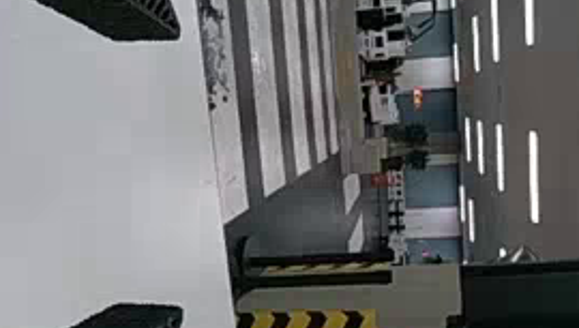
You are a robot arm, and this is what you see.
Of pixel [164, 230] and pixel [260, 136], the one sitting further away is pixel [260, 136].
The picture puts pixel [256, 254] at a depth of 10.0 ft.
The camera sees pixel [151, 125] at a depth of 1.7 ft.
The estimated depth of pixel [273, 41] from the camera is 12.3 ft.
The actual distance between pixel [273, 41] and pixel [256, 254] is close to 5.6 ft.
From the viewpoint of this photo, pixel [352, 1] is 25.7 ft away.
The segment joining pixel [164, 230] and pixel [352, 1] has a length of 26.0 ft.
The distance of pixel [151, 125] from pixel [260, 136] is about 9.0 ft.
